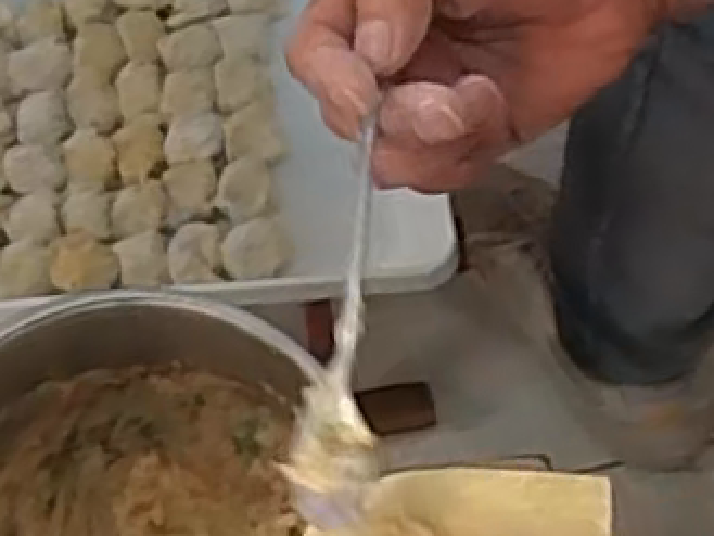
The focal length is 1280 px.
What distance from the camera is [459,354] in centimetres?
94.8

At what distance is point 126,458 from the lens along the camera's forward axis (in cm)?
52.7

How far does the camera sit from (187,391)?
533mm

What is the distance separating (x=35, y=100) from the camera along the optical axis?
2.252ft

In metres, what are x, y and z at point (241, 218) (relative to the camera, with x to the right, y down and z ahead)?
(-0.060, -0.026, 0.662)

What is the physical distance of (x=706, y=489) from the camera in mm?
945

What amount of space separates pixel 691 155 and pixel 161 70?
0.287 metres

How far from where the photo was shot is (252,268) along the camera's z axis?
0.662m

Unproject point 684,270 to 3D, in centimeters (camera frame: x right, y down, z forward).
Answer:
(18.8, 0.1, 75.8)

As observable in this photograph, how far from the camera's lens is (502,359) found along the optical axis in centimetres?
94.9

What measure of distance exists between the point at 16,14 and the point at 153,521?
1.119 ft

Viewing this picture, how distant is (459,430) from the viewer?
3.110ft

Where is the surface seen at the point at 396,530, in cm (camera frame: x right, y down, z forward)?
(1.0, 6.9, 34.6)

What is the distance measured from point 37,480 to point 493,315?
0.486m

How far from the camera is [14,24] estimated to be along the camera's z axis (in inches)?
28.36

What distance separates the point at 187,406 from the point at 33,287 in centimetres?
14.5
